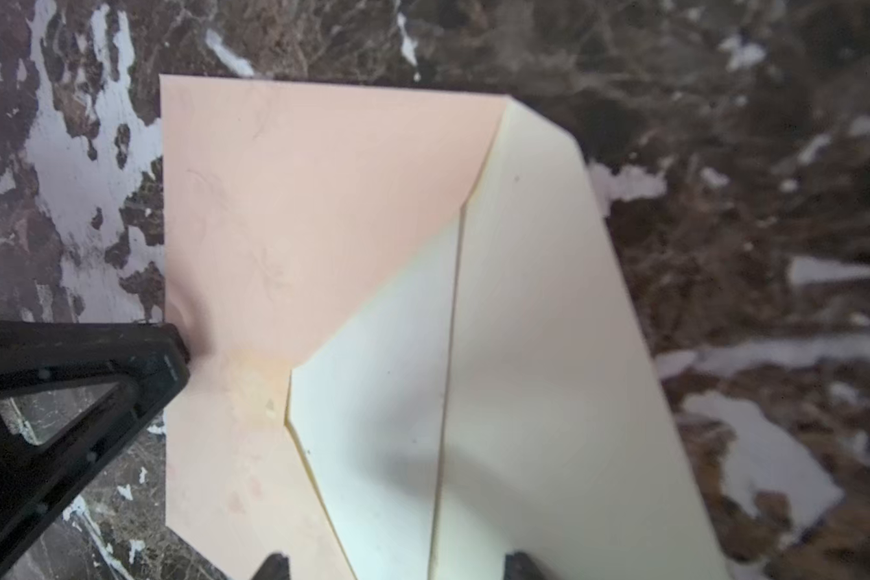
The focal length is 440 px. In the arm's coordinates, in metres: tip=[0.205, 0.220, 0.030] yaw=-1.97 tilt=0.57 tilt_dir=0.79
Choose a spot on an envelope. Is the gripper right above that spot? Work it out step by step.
Envelope: pixel (417, 420)
Where the gripper would land: (427, 488)
Gap right in the image ≈ -0.004 m
Gap up in the image ≈ 0.017 m
Image right, in the arm's axes = (cos(yaw), sin(yaw)) = (cos(-1.97), sin(-1.97)) = (-0.389, -0.921)
Image up, in the arm's axes = (-sin(yaw), cos(yaw)) = (0.921, -0.389)
Move = gap right × image right + gap up × image up = -0.004 × (-0.389, -0.921) + 0.017 × (0.921, -0.389) = (0.017, -0.003) m
New position = tip + move = (0.205, 0.220) + (0.017, -0.003) = (0.222, 0.217) m
Distance to move = √(0.017² + (-0.003)²) = 0.017 m
Lined up (within 0.02 m)? 0.017 < 0.02, so yes
